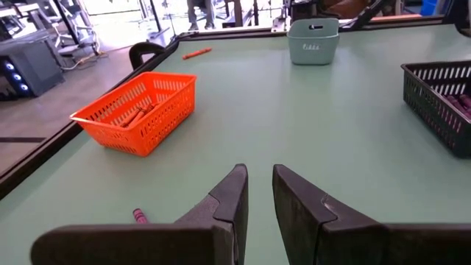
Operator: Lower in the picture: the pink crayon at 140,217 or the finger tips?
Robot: the pink crayon at 140,217
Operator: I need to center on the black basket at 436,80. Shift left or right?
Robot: right
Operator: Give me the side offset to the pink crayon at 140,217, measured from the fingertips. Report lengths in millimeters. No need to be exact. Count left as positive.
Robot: 116
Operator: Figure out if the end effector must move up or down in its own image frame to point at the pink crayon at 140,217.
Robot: down
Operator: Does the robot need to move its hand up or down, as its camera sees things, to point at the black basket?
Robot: up
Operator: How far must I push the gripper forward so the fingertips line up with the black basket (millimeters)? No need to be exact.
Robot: 256
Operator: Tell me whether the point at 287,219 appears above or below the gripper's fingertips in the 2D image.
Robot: below
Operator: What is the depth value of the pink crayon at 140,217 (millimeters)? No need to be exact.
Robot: 255
